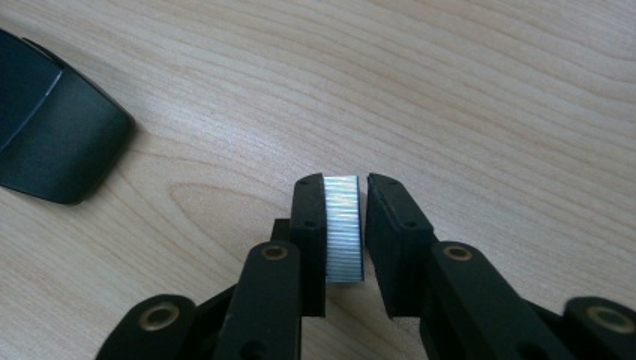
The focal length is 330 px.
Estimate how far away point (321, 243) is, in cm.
7.4
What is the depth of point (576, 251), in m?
0.111
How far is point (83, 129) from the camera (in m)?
0.115
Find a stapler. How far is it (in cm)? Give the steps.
Location: (56, 143)
Endpoints: (67, 63), (67, 203)
Apparent span = 203 - 63 = 140 px
Real span ~ 5.0 cm
Distance from the camera = focal length * real span / apparent span = 330 * 5.0 / 140 = 11.8 cm
